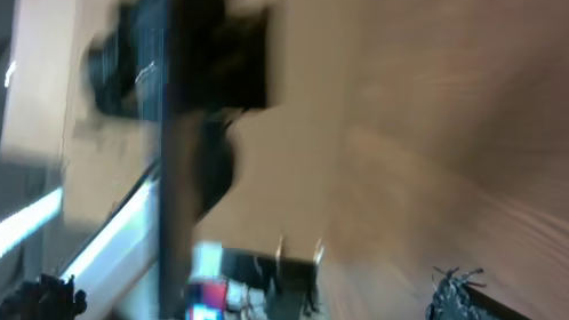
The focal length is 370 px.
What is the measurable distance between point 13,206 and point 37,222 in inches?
9.96

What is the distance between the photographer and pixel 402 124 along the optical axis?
0.61m

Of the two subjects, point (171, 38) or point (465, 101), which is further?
point (465, 101)

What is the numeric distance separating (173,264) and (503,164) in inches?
13.53

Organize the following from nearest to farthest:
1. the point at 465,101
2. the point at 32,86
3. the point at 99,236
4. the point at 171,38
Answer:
the point at 171,38 < the point at 99,236 < the point at 465,101 < the point at 32,86

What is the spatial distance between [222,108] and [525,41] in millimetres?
331

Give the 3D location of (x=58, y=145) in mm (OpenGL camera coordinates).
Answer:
(-541, 34, -845)

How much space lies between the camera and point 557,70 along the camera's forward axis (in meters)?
0.33

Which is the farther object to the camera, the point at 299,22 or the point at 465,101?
the point at 299,22

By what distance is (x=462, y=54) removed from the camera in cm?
47.9

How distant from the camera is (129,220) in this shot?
12.42 inches

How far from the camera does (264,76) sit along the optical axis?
8.90 inches

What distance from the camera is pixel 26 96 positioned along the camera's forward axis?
82.0 cm

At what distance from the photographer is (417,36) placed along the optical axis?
0.61 metres

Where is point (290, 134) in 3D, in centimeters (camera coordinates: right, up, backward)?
(1.4, 6.4, -92.4)

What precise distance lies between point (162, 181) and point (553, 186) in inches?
12.37

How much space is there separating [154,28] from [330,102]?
2.605ft

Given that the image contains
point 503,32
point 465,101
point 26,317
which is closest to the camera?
point 26,317

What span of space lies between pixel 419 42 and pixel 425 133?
0.540 feet

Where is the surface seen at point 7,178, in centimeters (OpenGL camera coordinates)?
(-244.4, -16.7, -306.5)

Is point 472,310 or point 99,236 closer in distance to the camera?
point 472,310

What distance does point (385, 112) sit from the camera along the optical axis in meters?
0.69

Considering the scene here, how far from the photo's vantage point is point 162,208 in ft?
0.48
